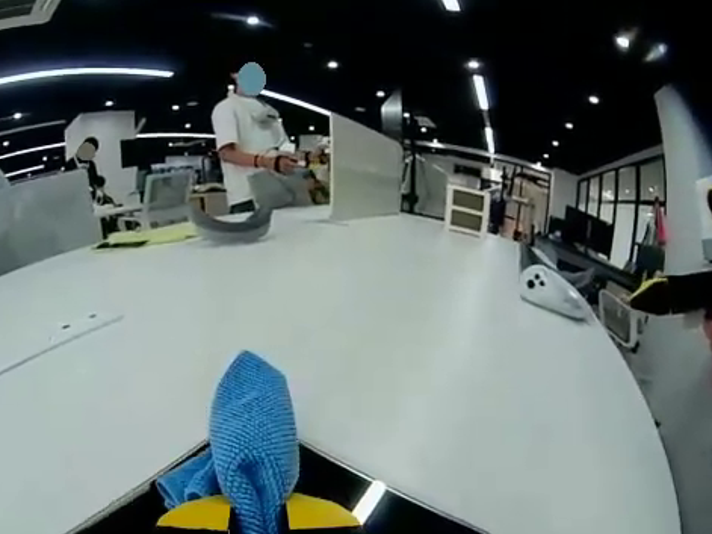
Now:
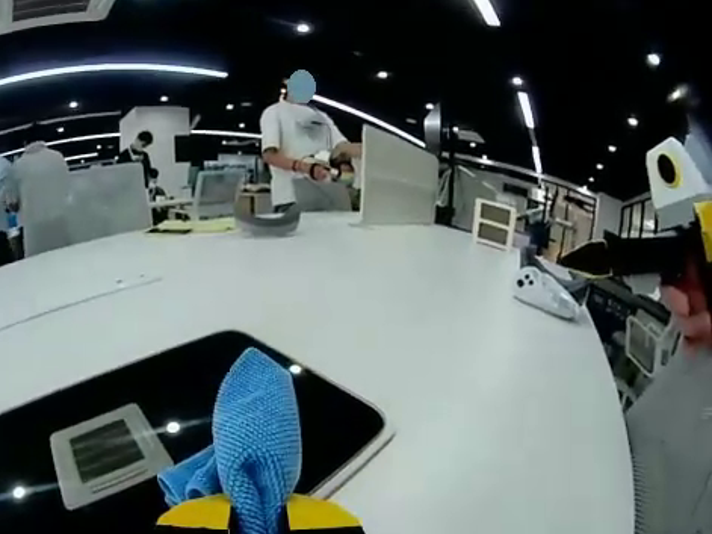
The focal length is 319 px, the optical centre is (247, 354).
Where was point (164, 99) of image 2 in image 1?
[109, 103]
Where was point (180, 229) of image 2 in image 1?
[134, 241]
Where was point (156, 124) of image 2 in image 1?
[102, 130]
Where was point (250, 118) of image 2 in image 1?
[196, 118]
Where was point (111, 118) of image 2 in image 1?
[56, 128]
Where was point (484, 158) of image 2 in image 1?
[435, 141]
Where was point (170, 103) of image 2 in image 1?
[115, 107]
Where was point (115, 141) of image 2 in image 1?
[61, 151]
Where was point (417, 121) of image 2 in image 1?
[368, 109]
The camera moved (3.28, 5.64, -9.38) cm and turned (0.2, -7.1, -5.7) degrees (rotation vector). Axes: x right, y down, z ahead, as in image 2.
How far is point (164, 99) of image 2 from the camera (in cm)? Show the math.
In image 1: (109, 103)
Lens distortion: too large to triangulate
Estimated depth ≈ 436.8 cm
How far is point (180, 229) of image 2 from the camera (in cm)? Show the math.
In image 1: (134, 241)
Lens distortion: too large to triangulate
Estimated depth ≈ 83.3 cm
